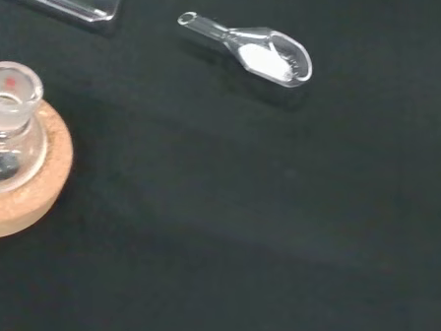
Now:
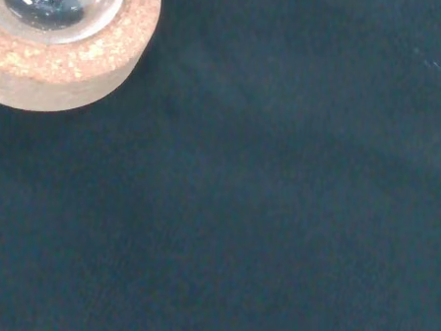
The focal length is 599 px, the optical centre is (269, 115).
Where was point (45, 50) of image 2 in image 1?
out of view
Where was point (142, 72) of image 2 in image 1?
[62, 201]
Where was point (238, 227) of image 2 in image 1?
[134, 309]
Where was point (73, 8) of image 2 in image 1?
[8, 167]
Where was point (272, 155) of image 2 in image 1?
[161, 253]
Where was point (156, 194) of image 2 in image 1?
[72, 290]
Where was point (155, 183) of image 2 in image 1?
[71, 282]
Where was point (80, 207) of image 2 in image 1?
[16, 304]
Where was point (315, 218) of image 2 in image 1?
[194, 298]
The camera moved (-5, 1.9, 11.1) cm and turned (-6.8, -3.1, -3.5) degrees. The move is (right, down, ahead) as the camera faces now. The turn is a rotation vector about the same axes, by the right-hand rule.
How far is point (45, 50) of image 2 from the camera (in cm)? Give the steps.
Same point in image 1: out of view, so can't triangulate
Estimated depth ~ 19.8 cm
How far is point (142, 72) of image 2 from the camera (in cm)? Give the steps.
Same point in image 1: (62, 201)
Lens distortion: small
Corrected for the turn = (62, 201) rotated by (6.8, 3.1, 3.5) degrees = (97, 117)
Shift in x = 97 - 142 = -45 px
Pixels from centre = 97 - 269 = -172 px
Depth = (focal length * move right - pixels from centre * move ahead) / shift = (599 * (-5) - (-172) * 11.1) / (-45) = (-2995 - (-1909.2)) / (-45) = -1085.8 / (-45) = 24.1 cm
